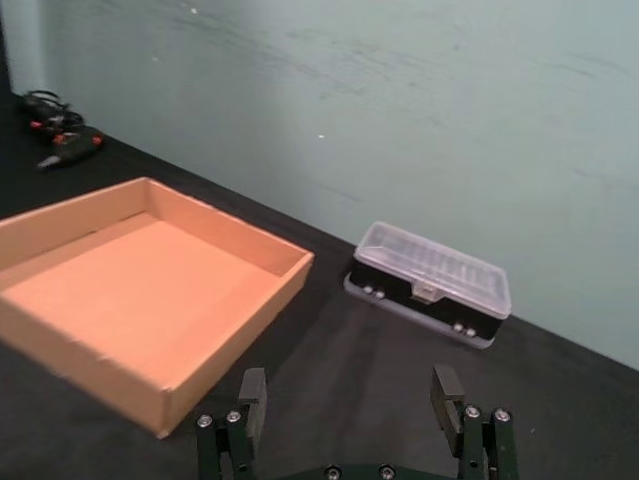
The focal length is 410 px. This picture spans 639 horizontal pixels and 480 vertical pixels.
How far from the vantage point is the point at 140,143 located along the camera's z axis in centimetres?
95.9

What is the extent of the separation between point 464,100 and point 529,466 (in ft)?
1.747

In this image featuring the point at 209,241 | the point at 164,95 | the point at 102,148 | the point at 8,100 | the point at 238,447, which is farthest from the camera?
the point at 164,95

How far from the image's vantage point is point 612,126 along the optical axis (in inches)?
23.26

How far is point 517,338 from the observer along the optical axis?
440 millimetres

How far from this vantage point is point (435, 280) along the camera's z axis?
1.292 ft

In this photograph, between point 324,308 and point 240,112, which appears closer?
point 324,308

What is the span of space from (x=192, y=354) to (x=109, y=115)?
867mm

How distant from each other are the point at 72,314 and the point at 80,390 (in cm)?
7.0

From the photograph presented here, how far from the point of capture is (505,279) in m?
0.438

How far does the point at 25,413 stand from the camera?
0.232 m

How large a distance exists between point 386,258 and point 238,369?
17.8 cm

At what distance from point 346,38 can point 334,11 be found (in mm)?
49

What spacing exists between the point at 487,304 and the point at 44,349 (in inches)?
14.05

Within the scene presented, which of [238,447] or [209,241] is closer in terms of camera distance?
[238,447]

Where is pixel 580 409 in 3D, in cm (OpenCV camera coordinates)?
(23.7, 15.3, 37.3)

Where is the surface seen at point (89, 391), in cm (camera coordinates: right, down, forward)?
(-14.1, 9.3, 25.3)

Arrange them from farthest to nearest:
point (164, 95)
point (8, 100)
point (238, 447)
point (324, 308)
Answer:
1. point (164, 95)
2. point (8, 100)
3. point (324, 308)
4. point (238, 447)

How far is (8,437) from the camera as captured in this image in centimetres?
21.9

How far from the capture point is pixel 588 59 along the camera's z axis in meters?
0.575

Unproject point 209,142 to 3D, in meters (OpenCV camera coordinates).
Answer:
(-0.235, -0.209, 0.880)

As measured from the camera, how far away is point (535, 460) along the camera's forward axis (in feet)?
1.010
